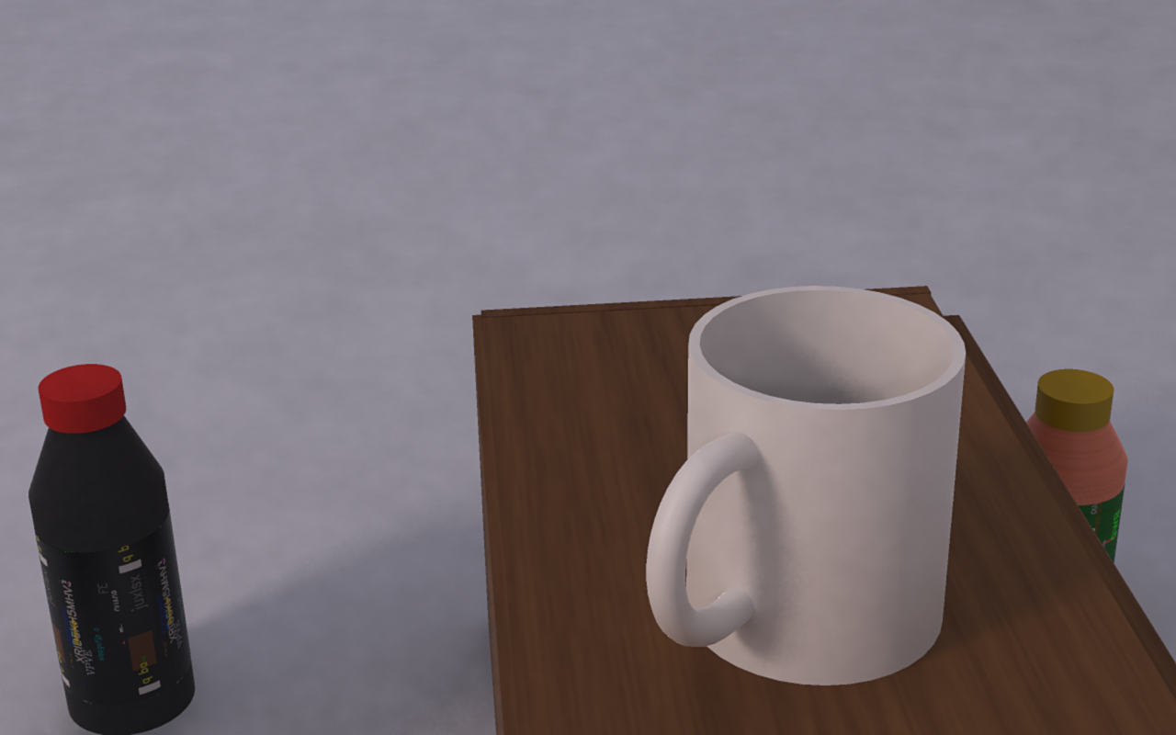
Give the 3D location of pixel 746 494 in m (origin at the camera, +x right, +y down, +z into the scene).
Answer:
(0.042, 0.034, 0.481)

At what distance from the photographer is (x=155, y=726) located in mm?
718

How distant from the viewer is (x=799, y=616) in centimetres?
49.1

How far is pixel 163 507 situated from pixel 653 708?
0.271 meters

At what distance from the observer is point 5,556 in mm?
831

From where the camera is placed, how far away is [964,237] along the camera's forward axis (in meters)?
1.132

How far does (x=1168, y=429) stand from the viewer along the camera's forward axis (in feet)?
3.001

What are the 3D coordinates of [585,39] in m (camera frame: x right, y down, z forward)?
(-0.002, -0.271, 1.507)

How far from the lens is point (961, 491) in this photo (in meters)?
0.589

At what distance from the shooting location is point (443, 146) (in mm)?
1291

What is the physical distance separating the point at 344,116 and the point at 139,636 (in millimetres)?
715

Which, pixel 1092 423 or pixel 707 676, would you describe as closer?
pixel 707 676

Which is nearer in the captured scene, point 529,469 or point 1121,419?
point 529,469

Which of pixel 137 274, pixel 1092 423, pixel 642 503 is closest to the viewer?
pixel 642 503

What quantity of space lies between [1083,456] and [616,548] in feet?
0.843

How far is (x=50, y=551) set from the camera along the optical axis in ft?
2.235

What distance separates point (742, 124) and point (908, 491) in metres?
0.869
